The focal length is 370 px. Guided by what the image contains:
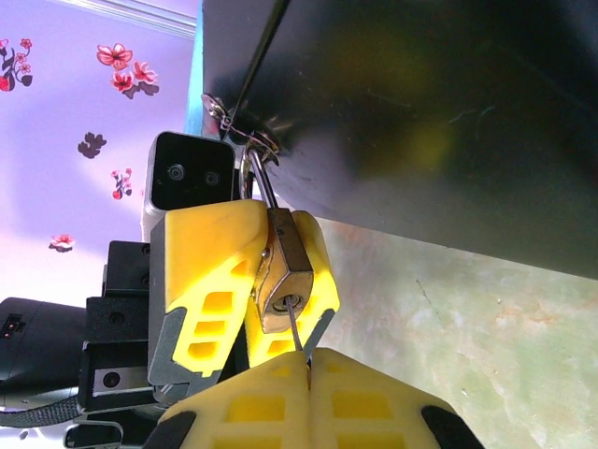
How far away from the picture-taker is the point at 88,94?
0.763 metres

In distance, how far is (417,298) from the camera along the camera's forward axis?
0.835 feet

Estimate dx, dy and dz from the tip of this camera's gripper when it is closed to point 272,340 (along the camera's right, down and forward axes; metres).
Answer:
(-0.012, 0.003, 0.032)

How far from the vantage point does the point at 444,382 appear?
0.707ft

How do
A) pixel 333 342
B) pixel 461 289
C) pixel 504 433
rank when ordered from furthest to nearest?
pixel 333 342 > pixel 461 289 > pixel 504 433

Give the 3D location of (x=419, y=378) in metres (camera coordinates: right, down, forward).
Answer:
(0.078, 0.101, 0.239)

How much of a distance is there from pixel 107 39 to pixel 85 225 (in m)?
0.404

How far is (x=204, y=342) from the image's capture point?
0.384 feet

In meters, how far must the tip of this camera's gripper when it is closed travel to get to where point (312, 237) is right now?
0.037

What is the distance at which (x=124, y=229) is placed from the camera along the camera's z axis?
0.770 meters

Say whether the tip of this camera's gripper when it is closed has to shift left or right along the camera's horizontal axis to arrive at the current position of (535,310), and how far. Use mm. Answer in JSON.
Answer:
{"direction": "right", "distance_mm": 106}

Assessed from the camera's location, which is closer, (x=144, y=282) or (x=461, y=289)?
(x=144, y=282)

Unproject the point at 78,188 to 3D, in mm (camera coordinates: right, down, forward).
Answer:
(-464, -76, 750)

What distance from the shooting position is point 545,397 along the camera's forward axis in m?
0.156

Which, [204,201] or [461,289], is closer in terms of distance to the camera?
[204,201]

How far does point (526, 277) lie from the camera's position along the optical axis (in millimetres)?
174

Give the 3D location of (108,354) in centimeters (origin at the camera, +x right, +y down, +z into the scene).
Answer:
(-7.7, 5.2, 14.5)

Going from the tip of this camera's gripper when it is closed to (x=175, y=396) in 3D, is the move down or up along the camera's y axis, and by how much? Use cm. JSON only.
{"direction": "down", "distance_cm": 2.4}

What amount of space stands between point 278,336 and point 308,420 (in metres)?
0.063

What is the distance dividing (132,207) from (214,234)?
0.752 m

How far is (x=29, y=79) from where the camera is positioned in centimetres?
73.4

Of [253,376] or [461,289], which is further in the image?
[461,289]

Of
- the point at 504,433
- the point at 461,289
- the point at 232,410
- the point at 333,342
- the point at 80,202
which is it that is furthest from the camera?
the point at 80,202

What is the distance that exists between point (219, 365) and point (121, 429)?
6.14 inches

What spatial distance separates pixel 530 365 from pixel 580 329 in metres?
0.030

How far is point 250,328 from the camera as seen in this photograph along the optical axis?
12.5 cm

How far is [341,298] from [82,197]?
63.5 cm
